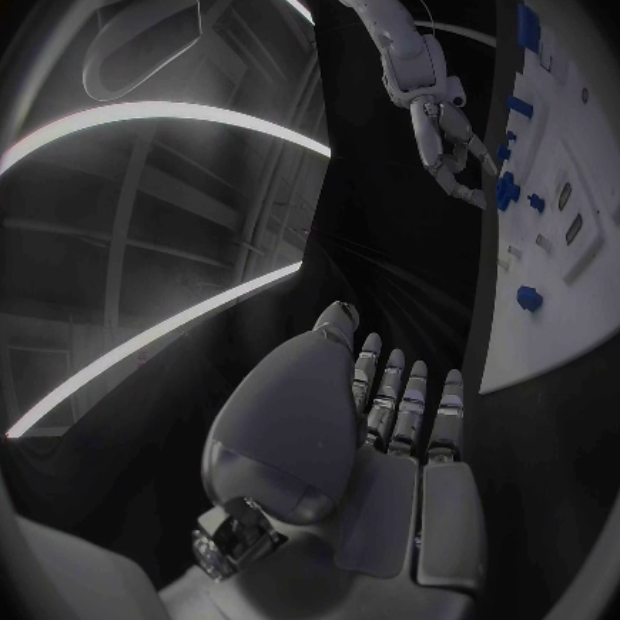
- Let me know whether the surface at column 339, row 131 is farther from the camera than 0.6 m. Reply YES or NO.
= YES
- How much more remote from the camera is the surface at column 211, row 198 than the surface at column 190, row 364 (metres)?
= 1.10
- Can you tell how far the surface at column 240, row 154 is from the camera (metres)?
= 2.06
- How far into the scene is the surface at column 178, row 294, counting from the camera (metres)?
= 2.02
- Measure how far the surface at column 190, row 364 and the surface at column 178, row 294 are from each other. In metres, please.
= 1.65
- Give the depth of the surface at column 468, row 354 relative to the camera. In metres, please.
= 0.24
